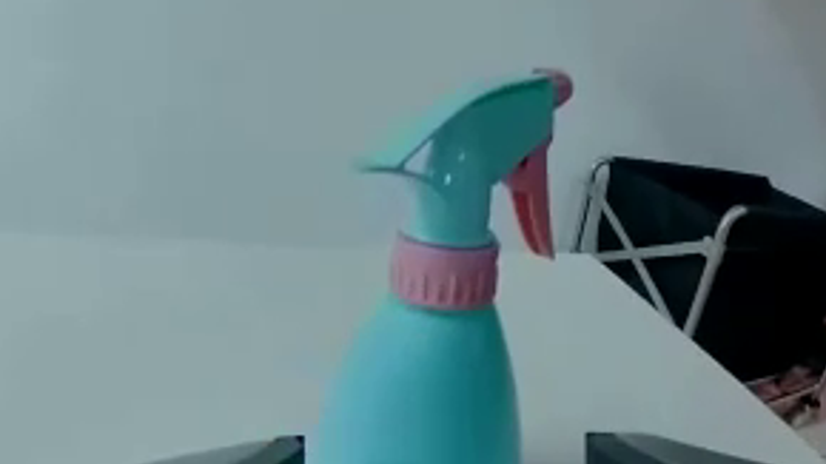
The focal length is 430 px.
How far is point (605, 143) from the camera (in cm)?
124.5
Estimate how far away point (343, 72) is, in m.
1.028
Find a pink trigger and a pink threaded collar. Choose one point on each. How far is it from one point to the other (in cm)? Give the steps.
Pink trigger: pixel (534, 203), depth: about 14.6 cm
Pink threaded collar: pixel (448, 274), depth: about 11.1 cm
Difference across the image: about 3.6 cm
Depth difference = 14.6 - 11.1 = 3.5 cm
Straight-line distance = sqrt(difference across the image^2 + depth difference^2) = sqrt(3.6^2 + 3.5^2) = 5.0 cm
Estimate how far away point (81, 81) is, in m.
0.874
